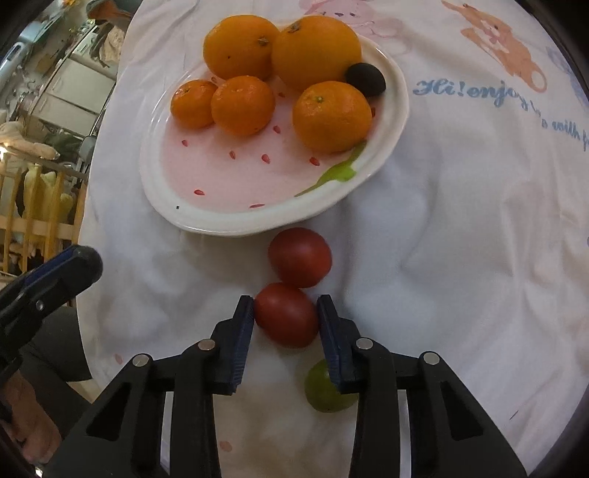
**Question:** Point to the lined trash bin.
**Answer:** not found

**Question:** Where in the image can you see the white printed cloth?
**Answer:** x=459, y=228

